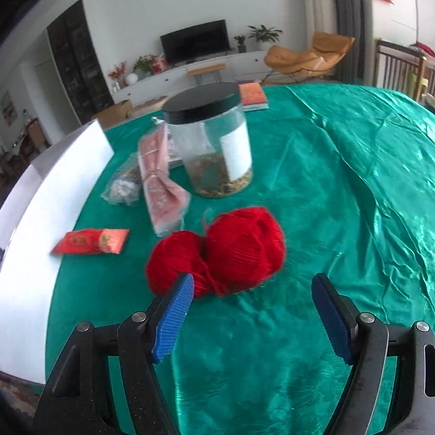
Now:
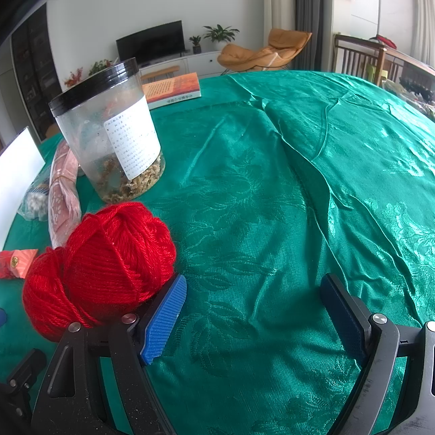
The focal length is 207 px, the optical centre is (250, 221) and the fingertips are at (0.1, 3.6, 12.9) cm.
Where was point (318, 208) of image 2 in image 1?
[368, 215]
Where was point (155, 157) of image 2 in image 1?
[249, 165]
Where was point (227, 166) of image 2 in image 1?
[303, 177]
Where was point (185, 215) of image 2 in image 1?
[278, 212]
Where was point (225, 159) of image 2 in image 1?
[302, 171]
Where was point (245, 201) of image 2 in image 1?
[319, 205]
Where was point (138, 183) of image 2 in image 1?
[236, 184]
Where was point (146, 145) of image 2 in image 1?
[246, 156]
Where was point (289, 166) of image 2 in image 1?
[348, 182]
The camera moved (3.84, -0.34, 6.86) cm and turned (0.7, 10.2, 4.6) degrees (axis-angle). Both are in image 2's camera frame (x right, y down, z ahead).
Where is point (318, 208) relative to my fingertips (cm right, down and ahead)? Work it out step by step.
In image 1: (368, 215)
Lens distortion: too large to triangulate
Depth by eye ≈ 14.9 cm
Right of the camera ≈ 5.1 cm
Down from the camera ≈ -1.0 cm
From the fingertips = (right, down, depth) - fingertips = (5.1, -1.0, 14.9) - (0.1, 3.6, 12.9) = (5.0, -4.6, 2.0) cm
Is that point where the fingertips would close? no
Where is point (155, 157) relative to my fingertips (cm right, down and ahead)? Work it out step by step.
In image 1: (249, 165)
Lens distortion: too large to triangulate
Depth by eye ≈ 17.0 cm
Right of the camera ≈ -8.7 cm
Down from the camera ≈ -5.9 cm
From the fingertips = (right, down, depth) - fingertips = (-8.7, -5.9, 17.0) - (0.1, 3.6, 12.9) = (-8.8, -9.5, 4.1) cm
Is that point where the fingertips would close? no
